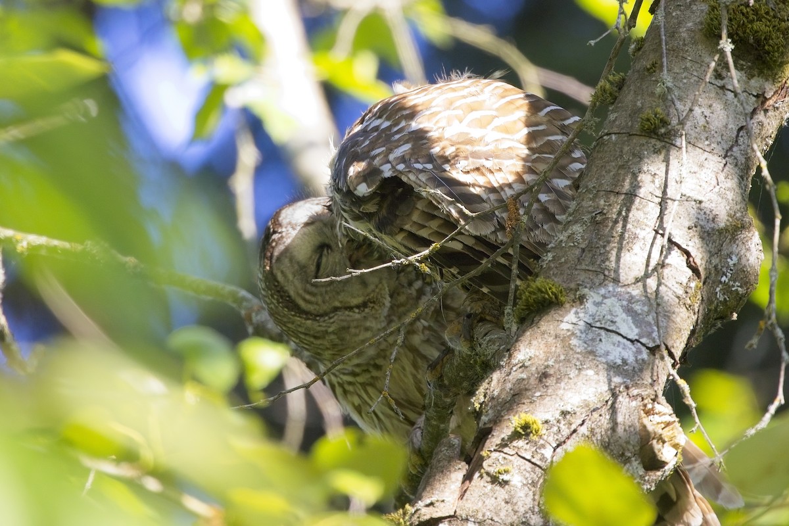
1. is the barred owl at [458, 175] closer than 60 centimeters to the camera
No
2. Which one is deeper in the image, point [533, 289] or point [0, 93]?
point [533, 289]
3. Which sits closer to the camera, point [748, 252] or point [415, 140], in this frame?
point [748, 252]
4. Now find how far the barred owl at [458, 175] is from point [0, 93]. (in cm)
58.6
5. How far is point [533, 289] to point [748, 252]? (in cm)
17.1
